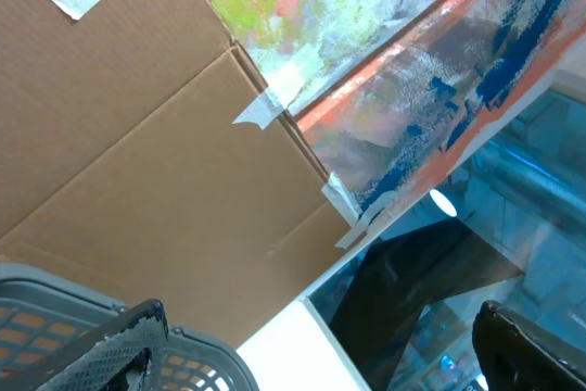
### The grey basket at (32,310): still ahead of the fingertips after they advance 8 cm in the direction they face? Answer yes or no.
yes

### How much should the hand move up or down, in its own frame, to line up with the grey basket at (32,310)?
down 19.2 cm

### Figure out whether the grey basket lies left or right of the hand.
left

